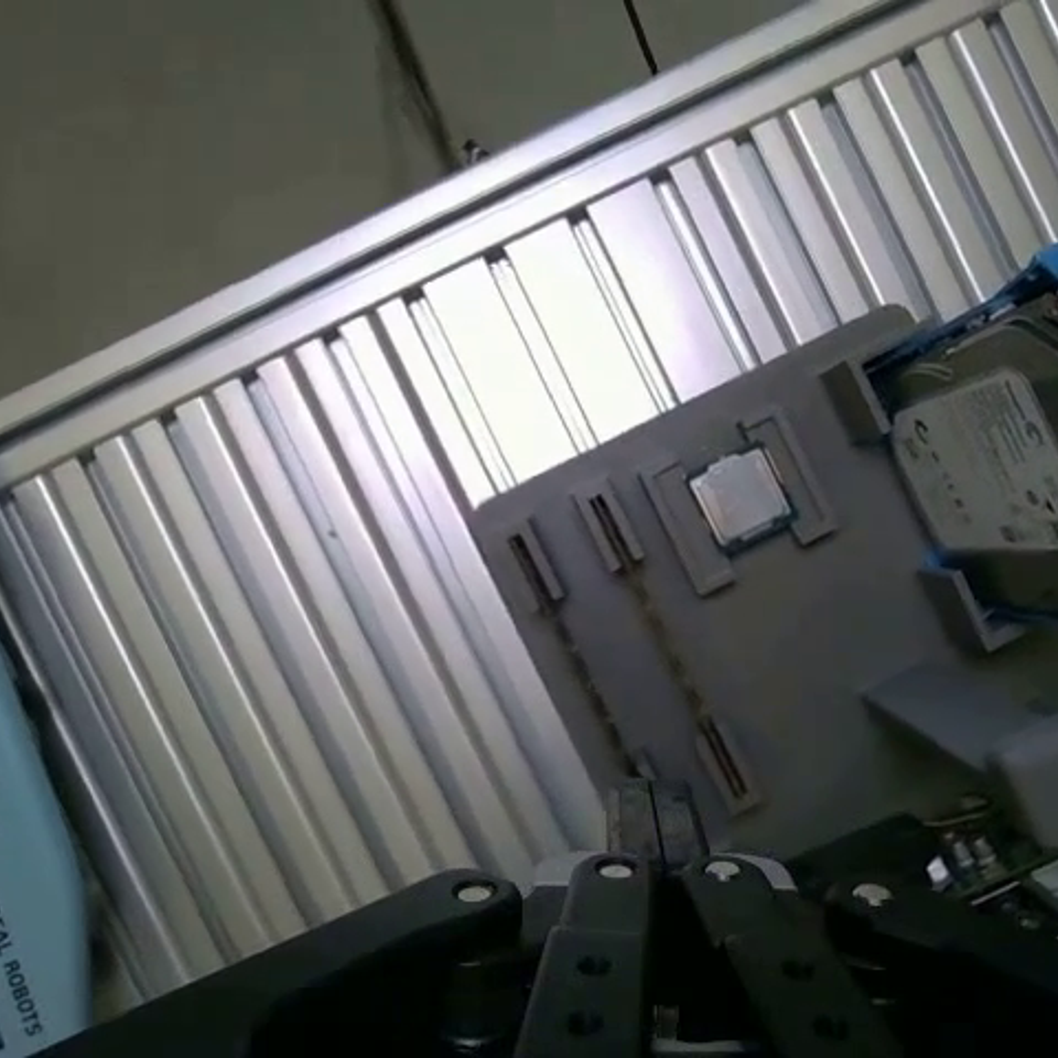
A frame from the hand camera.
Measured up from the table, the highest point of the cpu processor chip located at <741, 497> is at 0.7 in.
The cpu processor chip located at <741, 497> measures 1.3 in across.
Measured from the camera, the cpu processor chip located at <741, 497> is 14.0 in away.
